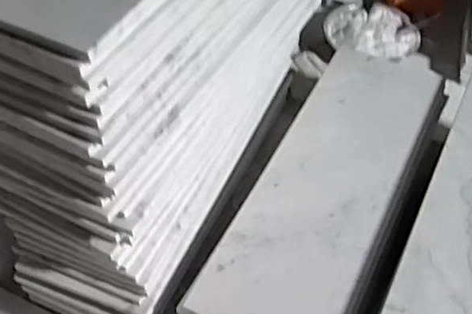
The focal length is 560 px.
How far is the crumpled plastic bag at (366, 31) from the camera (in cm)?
91.3
